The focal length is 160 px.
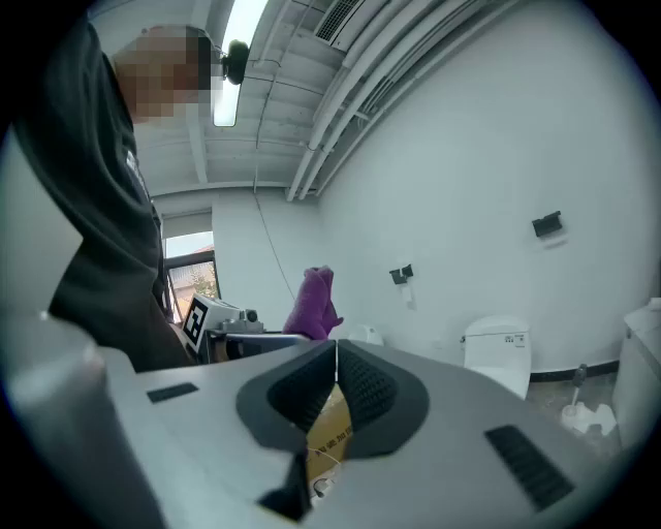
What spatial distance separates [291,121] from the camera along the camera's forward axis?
135.6 cm

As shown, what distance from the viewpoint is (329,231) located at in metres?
2.253

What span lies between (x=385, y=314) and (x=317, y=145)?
1933 millimetres

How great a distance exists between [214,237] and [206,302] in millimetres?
1979

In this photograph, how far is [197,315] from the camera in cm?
15.1

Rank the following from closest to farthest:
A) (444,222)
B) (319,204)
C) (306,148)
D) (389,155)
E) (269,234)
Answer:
1. (444,222)
2. (389,155)
3. (306,148)
4. (269,234)
5. (319,204)

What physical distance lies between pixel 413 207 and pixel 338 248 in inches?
45.83

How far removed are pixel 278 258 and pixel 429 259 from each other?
5.473ft

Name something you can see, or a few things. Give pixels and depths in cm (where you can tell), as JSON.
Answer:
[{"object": "cloth", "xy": [316, 303], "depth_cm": 15.1}, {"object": "toilet", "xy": [501, 349]}]

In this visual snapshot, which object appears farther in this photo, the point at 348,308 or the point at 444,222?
the point at 348,308

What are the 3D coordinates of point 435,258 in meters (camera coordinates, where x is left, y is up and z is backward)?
(-0.788, 0.044, -1.094)

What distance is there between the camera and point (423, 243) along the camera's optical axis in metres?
1.156

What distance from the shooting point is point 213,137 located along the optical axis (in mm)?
1140

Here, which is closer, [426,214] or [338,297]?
[426,214]

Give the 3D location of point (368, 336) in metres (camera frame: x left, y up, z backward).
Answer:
(-0.334, -0.705, -1.434)

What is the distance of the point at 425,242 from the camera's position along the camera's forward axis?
45.16 inches

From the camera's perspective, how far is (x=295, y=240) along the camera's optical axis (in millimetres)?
2111

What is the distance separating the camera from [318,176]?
7.180 ft
